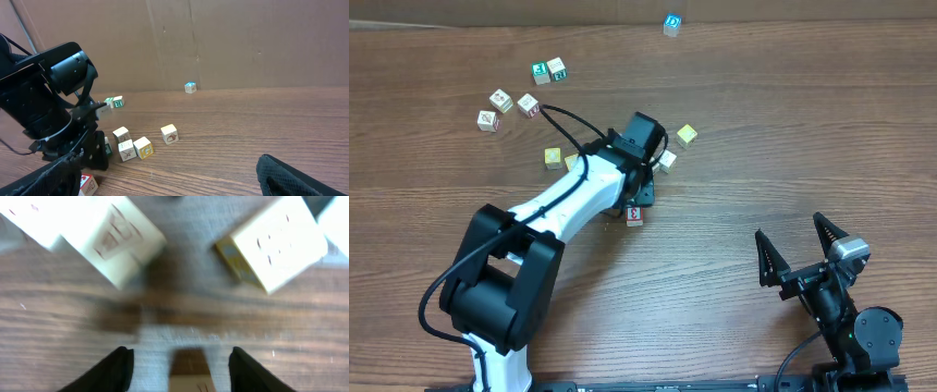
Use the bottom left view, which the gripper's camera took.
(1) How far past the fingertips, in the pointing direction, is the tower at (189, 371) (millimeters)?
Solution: About 12 millimeters
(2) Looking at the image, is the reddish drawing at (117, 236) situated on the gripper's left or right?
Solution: Left
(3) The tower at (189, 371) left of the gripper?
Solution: No
